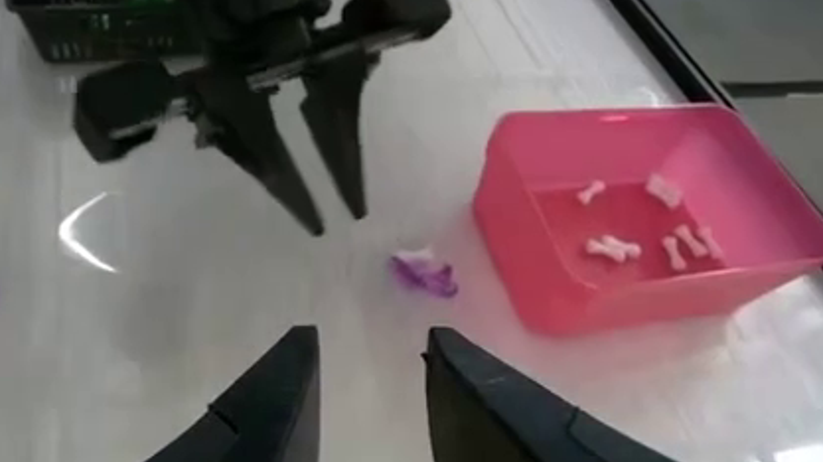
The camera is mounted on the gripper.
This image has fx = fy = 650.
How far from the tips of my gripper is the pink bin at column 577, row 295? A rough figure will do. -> Around 0.25 meters, I'd say.
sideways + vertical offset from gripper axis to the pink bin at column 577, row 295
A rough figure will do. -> Move 0.12 meters to the right and 0.08 meters down.
